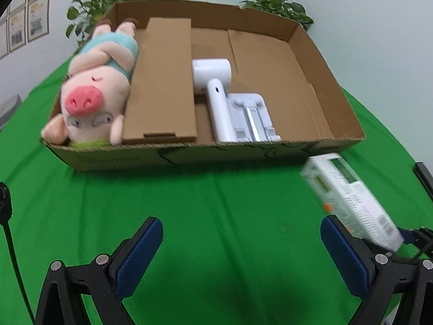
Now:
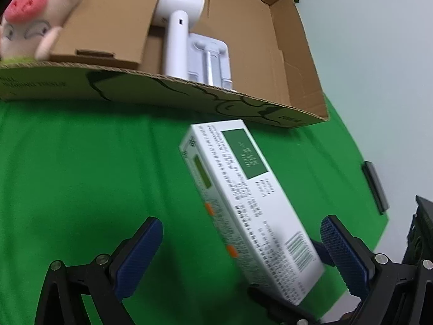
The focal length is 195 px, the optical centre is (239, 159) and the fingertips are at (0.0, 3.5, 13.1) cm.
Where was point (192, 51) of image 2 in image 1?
[233, 110]
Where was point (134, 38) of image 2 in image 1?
[185, 115]
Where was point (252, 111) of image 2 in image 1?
[296, 150]
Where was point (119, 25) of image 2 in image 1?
[170, 108]
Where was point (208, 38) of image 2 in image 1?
[244, 95]
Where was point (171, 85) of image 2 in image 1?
[224, 148]
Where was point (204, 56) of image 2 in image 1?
[245, 112]
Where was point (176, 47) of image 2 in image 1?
[220, 113]
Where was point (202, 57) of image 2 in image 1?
[243, 113]
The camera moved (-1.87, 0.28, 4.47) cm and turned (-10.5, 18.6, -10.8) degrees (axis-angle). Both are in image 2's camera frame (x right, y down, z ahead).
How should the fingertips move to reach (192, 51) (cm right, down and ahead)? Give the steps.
Same point in image 1: (233, 110)
Lens distortion: too large to triangulate
Estimated depth ~ 21.7 cm
Right of the camera ~ -6.1 cm
Down from the camera ~ -14.0 cm
From the fingertips = (right, down, depth) - fingertips = (-6.1, -14.0, 21.7) - (0.0, 3.5, 13.1) = (-6.1, -17.5, 8.6) cm
Between the fingers? no
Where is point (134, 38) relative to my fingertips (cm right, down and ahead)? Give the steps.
Same point in image 1: (185, 115)
Lens distortion: too large to triangulate
Estimated depth ~ 12.2 cm
Right of the camera ~ -8.9 cm
Down from the camera ~ -10.3 cm
From the fingertips = (right, down, depth) - fingertips = (-8.9, -10.3, 12.2) - (0.0, 3.5, 13.1) = (-8.9, -13.8, -0.9) cm
Between the fingers? no
